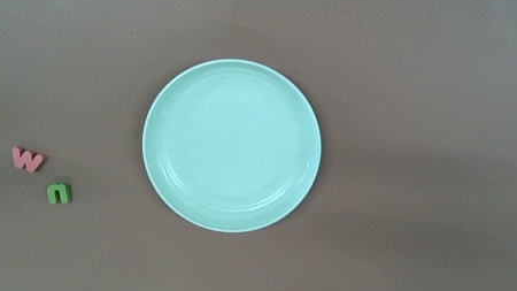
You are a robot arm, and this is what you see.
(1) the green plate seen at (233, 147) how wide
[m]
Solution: 0.199 m
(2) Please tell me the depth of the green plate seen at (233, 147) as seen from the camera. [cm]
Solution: 51.9 cm
